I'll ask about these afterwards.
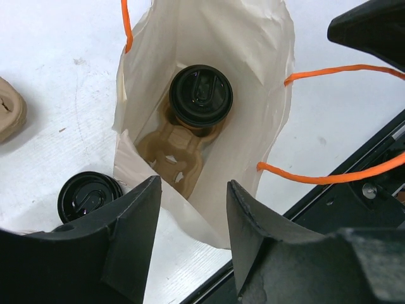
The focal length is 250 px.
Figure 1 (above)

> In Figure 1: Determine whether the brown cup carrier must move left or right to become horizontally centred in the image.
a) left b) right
b
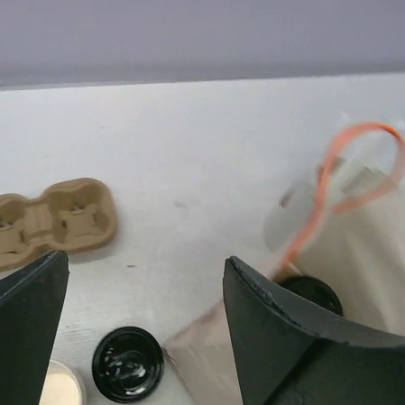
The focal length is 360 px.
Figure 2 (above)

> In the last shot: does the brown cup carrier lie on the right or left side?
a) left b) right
a
